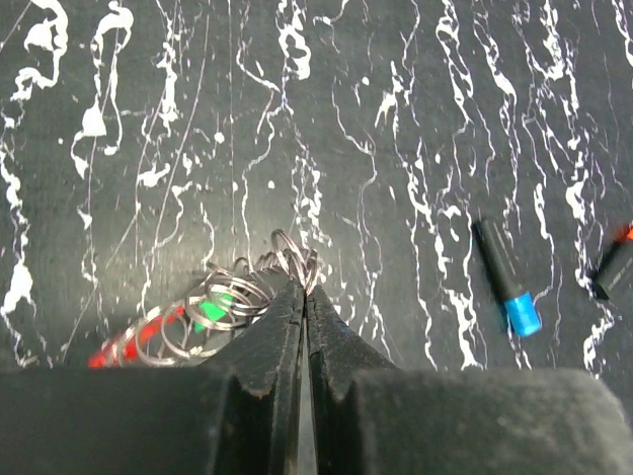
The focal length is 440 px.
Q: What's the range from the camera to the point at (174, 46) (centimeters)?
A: About 30.3cm.
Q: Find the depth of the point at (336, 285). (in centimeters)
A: About 32.6cm.
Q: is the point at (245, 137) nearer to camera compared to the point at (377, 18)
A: Yes.
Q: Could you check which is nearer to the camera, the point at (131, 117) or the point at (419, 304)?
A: The point at (131, 117).
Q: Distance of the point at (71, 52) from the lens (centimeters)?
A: About 27.6cm.
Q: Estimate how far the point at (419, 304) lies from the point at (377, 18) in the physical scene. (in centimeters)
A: About 24.5cm.
